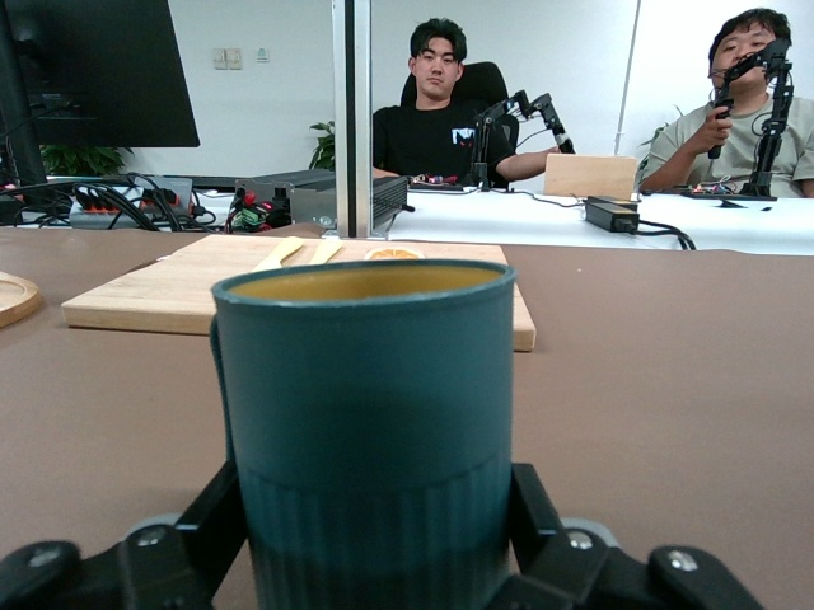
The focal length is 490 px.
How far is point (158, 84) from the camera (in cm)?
81.2
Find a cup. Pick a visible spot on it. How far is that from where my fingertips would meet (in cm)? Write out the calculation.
Where the fingertips would meet: at (380, 496), depth ≈ 16.4 cm
Cup: at (368, 420), depth ≈ 9.5 cm
Ahead = object depth − fingertip depth = 9.5 − 16.4 = -6.9 cm
Right of the fingertips ≈ 0.2 cm
Down from the fingertips ≈ -4.1 cm
Total distance = √(ahead² + right² + down²) = √((-6.9)² + 0.2² + (-4.1)²) = 8.0 cm
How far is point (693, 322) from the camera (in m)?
0.386
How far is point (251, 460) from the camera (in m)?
0.106
